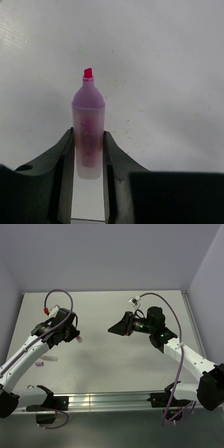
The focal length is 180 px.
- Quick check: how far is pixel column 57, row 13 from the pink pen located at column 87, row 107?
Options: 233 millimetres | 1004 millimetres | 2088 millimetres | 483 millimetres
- 233 millimetres
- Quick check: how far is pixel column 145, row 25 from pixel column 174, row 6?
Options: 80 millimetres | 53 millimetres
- 80 millimetres
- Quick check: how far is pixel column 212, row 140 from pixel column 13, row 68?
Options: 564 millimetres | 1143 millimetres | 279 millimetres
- 564 millimetres
